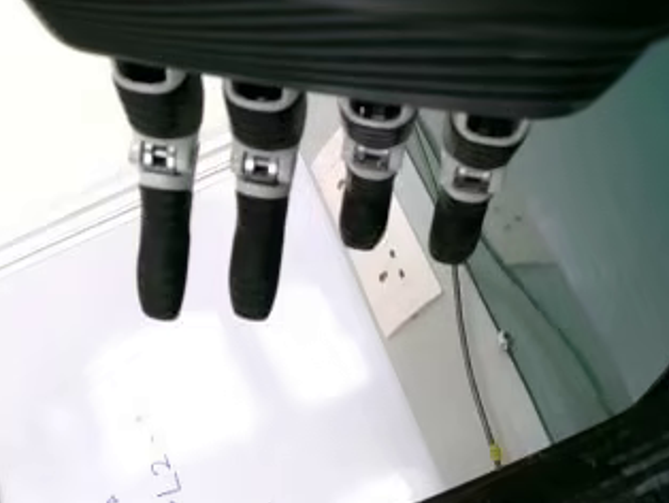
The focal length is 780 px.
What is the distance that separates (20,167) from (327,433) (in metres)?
0.547

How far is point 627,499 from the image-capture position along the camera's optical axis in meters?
0.218

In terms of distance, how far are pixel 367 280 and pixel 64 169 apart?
16.98 inches

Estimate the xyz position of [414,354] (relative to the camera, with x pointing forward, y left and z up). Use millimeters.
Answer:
(814, -84, -109)

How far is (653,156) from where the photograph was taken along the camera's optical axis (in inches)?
11.44

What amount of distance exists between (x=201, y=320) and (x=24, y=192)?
0.313 metres

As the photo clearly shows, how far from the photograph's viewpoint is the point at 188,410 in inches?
32.59

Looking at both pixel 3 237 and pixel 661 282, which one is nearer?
pixel 661 282

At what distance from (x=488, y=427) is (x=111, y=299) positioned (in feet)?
1.490

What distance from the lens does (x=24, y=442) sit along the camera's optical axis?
32.66 inches

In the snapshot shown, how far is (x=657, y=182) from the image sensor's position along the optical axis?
0.293 metres

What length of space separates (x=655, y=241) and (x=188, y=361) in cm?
62.6

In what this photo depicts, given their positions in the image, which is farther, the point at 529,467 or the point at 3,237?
the point at 3,237

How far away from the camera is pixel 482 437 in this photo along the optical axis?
2.503 feet

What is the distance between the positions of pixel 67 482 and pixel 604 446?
28.11 inches

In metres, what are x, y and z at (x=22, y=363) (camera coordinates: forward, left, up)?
(0.873, 0.369, -0.133)

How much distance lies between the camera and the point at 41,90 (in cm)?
104.5

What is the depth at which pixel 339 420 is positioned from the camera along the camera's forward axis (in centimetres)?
80.1

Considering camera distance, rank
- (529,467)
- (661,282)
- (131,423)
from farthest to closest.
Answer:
1. (131,423)
2. (661,282)
3. (529,467)

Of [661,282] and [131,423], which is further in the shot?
[131,423]

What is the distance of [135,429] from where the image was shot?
824 millimetres

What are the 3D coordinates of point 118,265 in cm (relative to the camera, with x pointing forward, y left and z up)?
(91.4, 25.9, -1.7)

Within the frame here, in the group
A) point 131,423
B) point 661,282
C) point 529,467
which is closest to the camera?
point 529,467
